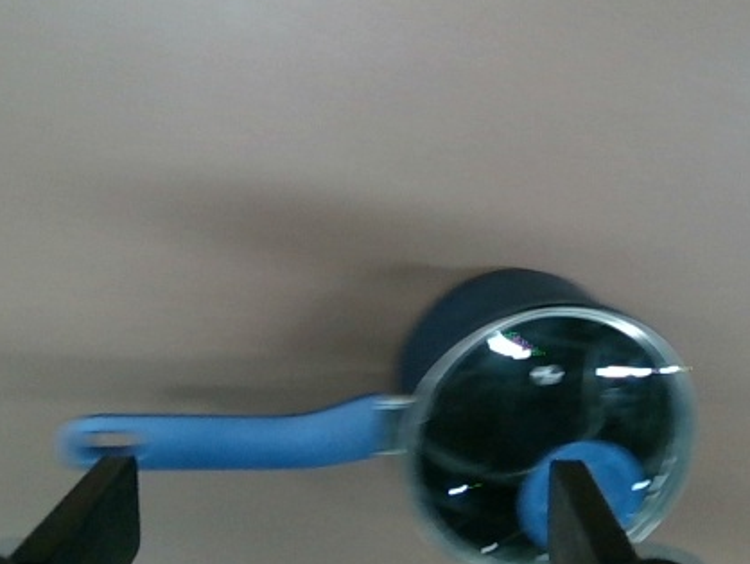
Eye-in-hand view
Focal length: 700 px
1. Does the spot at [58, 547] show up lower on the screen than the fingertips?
Yes.
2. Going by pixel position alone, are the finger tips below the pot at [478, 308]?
Yes.
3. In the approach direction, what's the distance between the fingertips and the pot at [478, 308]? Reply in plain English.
Close to 245 mm.
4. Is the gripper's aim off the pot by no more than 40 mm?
No.
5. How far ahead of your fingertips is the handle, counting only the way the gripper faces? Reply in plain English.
The handle is 185 mm ahead.
